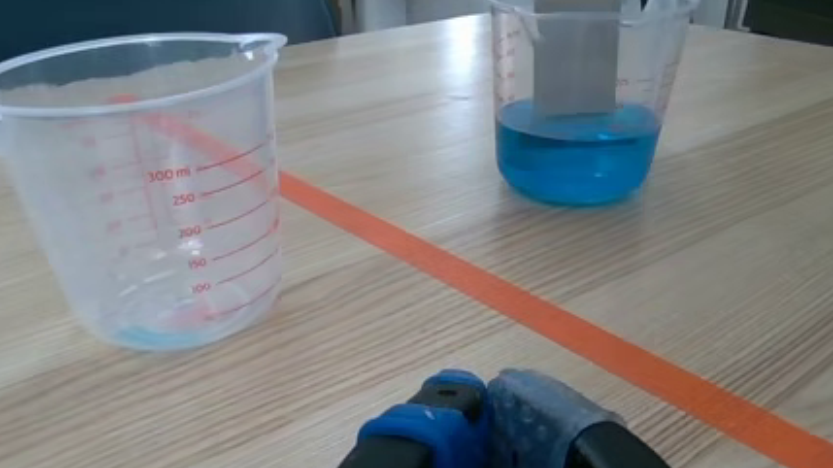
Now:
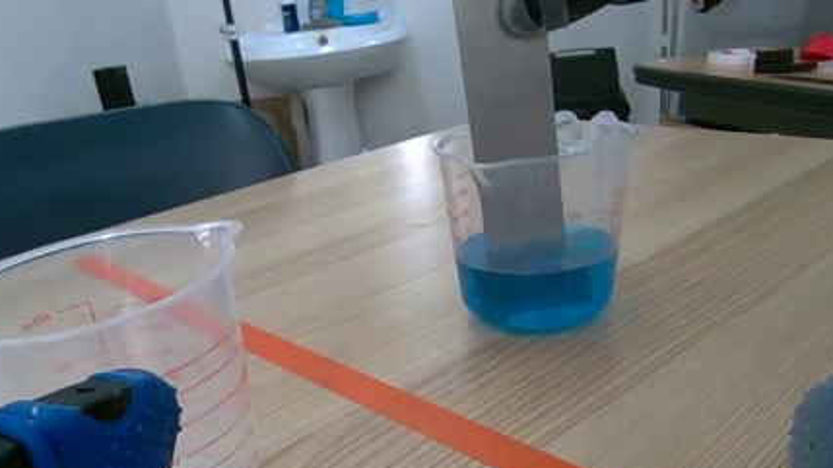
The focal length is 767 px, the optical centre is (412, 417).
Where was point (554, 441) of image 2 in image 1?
[571, 300]
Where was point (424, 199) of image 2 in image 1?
[468, 74]
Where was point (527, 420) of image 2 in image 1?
[547, 279]
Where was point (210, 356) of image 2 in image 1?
[242, 161]
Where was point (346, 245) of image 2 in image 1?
[384, 108]
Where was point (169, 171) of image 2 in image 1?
[210, 20]
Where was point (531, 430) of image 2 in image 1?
[550, 288]
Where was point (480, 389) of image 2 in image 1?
[505, 248]
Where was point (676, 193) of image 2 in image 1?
[728, 92]
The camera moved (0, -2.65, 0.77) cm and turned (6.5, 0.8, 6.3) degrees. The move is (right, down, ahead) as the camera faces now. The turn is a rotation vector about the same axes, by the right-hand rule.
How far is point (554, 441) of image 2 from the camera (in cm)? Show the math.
Same point in image 1: (571, 300)
Lens distortion: small
Without the rotation = (571, 300) rotated by (-6.5, -0.8, -6.3) degrees = (549, 372)
Parallax in y = 372 - 441 = -69 px
Pixels from centre = 372 - 417 = -45 px
Depth = (focal length × move down - pixels from centre × move ahead) / parallax = (767 × (-2.65) - (-45) × 0.77) / (-69) = (-2032.55 - (-34.65)) / (-69) = -1997.9 / (-69) = 29.0 cm
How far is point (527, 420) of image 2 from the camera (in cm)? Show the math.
Same point in image 1: (547, 279)
Lens distortion: small
Without the rotation = (547, 279) rotated by (-6.5, -0.8, -6.3) degrees = (523, 354)
Parallax in y = 354 - 420 = -66 px
Pixels from centre = 354 - 417 = -63 px
Depth = (focal length × move down - pixels from centre × move ahead) / parallax = (767 × (-2.65) - (-63) × 0.77) / (-66) = (-2032.55 - (-48.51)) / (-66) = -1984.04 / (-66) = 30.1 cm
